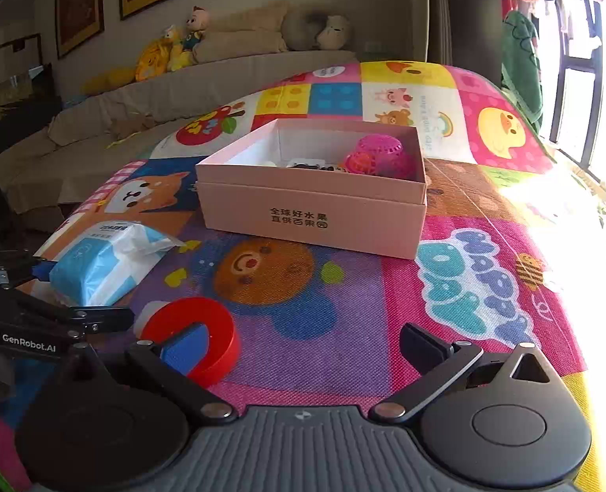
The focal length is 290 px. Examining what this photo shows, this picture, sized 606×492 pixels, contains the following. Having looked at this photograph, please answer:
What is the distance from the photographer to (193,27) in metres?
1.16

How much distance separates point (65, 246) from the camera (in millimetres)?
279

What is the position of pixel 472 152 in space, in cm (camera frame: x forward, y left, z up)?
(44.7, -30.5, 17.0)

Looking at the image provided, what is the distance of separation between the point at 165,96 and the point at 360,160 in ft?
4.68

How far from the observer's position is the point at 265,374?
157mm

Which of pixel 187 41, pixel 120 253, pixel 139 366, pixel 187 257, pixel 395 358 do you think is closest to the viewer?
pixel 139 366

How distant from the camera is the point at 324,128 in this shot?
368 mm

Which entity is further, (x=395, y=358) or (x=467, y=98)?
(x=467, y=98)

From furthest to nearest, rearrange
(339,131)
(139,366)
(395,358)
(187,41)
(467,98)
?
1. (187,41)
2. (467,98)
3. (339,131)
4. (395,358)
5. (139,366)

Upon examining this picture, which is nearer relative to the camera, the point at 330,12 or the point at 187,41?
the point at 330,12

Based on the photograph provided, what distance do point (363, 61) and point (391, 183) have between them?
108.8 cm

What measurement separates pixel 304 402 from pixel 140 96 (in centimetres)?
175.0

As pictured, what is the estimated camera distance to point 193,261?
245 millimetres

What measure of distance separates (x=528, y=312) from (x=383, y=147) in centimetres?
21.8

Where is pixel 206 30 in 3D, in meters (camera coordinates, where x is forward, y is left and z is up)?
(1.166, 0.505, 1.136)

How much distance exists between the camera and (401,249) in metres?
0.23

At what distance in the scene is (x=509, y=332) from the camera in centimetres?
16.2

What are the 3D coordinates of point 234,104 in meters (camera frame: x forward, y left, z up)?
(0.541, 0.139, 0.290)

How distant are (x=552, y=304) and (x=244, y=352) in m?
0.24

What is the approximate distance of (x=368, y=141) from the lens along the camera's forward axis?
305 millimetres

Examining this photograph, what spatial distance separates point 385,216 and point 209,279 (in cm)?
14.7

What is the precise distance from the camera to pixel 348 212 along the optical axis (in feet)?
0.74

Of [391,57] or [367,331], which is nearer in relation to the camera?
[367,331]
